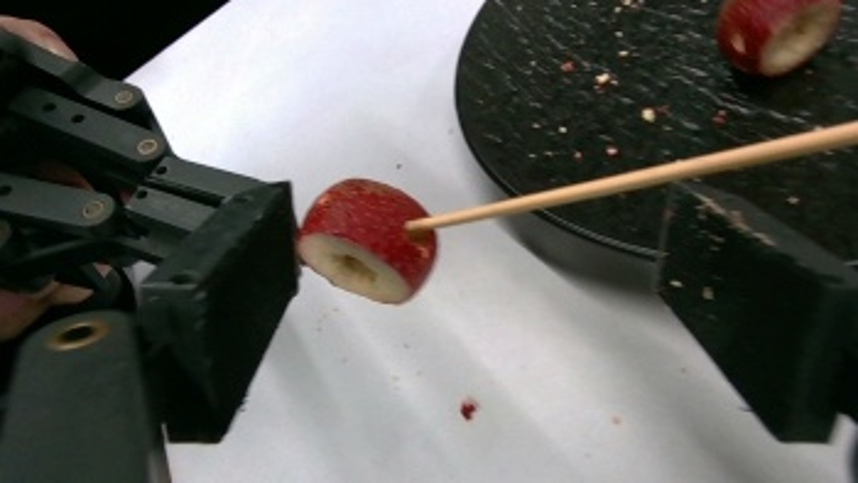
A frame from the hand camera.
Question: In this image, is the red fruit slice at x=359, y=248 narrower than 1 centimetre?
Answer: No

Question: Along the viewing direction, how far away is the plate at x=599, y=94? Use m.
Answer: It's about 0.189 metres away.

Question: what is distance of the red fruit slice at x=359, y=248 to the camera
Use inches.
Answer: Approximately 4.3 inches.

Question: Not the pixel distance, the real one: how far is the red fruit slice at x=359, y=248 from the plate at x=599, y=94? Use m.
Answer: About 0.119 metres.

